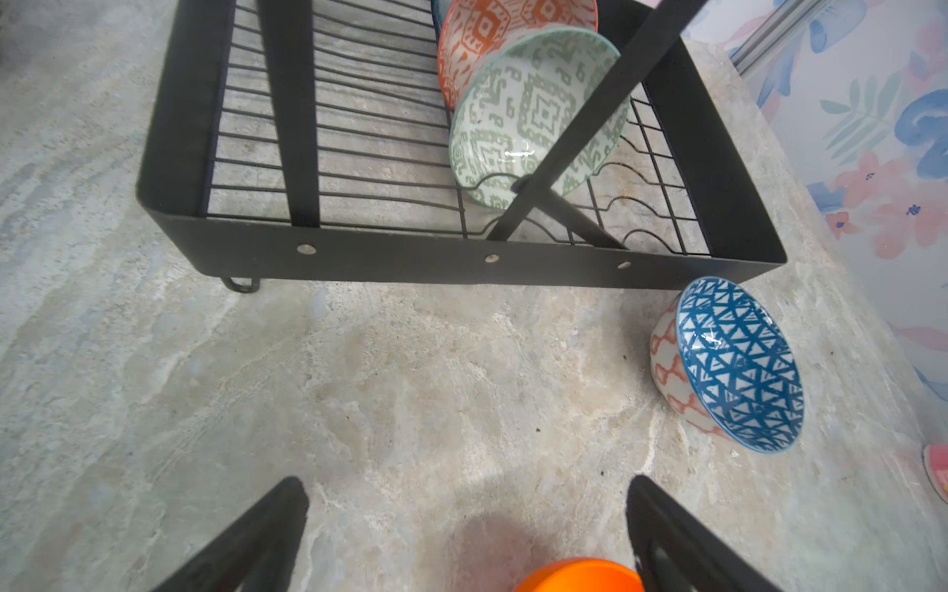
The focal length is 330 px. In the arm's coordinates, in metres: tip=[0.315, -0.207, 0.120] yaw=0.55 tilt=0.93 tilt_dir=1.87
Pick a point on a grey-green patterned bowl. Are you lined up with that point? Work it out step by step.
Grey-green patterned bowl: at (521, 101)
Spot straight below the gripper: (403, 480)
Error right in the image ~ 0.062 m
Error up in the image ~ 0.240 m
Image right, in the arm's axes = (cos(yaw), sin(yaw)) = (cos(0.55), sin(0.55)) = (0.853, 0.523)
Image up, in the arm's axes = (-sin(yaw), cos(yaw)) = (-0.523, 0.853)
Move = error right * image right + error up * image up = 0.062 * (0.853, 0.523) + 0.240 * (-0.523, 0.853) = (-0.073, 0.237) m
New position = tip + move = (0.315, -0.207) + (-0.073, 0.237) = (0.242, 0.030) m
Distance to move = sqrt((-0.073)**2 + 0.237**2) = 0.248 m
Lined up (within 0.02 m)? 0.248 >= 0.02, so no
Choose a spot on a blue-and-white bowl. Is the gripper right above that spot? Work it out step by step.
Blue-and-white bowl: at (726, 375)
Spot straight below the gripper: (403, 480)
Error right in the image ~ 0.260 m
Error up in the image ~ 0.069 m
Image right, in the arm's axes = (cos(yaw), sin(yaw)) = (cos(0.55), sin(0.55)) = (0.853, 0.523)
Image up, in the arm's axes = (-sin(yaw), cos(yaw)) = (-0.523, 0.853)
Move = error right * image right + error up * image up = 0.260 * (0.853, 0.523) + 0.069 * (-0.523, 0.853) = (0.186, 0.195) m
New position = tip + move = (0.315, -0.207) + (0.186, 0.195) = (0.501, -0.012) m
Distance to move = sqrt(0.186**2 + 0.195**2) = 0.269 m
Lined up (within 0.02 m)? 0.269 >= 0.02, so no
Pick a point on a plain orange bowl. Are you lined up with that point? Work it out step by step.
Plain orange bowl: at (577, 568)
Spot straight below the gripper: (403, 480)
Error right in the image ~ 0.074 m
Error up in the image ~ -0.034 m
Image right, in the arm's axes = (cos(yaw), sin(yaw)) = (cos(0.55), sin(0.55)) = (0.853, 0.523)
Image up, in the arm's axes = (-sin(yaw), cos(yaw)) = (-0.523, 0.853)
Move = error right * image right + error up * image up = 0.074 * (0.853, 0.523) + (-0.034) * (-0.523, 0.853) = (0.081, 0.010) m
New position = tip + move = (0.315, -0.207) + (0.081, 0.010) = (0.396, -0.197) m
Distance to move = sqrt(0.081**2 + 0.010**2) = 0.082 m
Lined up (within 0.02 m)? 0.082 >= 0.02, so no
